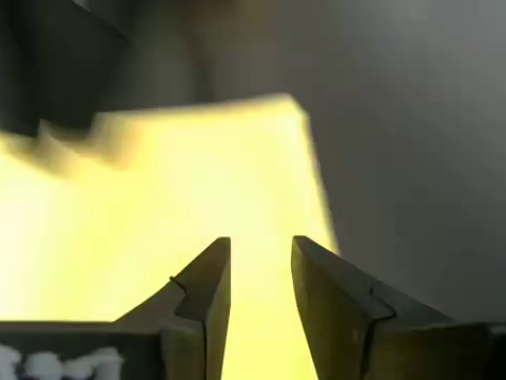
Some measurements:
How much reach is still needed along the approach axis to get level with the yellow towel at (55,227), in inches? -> about 2.6 in
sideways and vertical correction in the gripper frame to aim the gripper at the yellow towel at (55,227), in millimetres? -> left 102 mm / down 26 mm
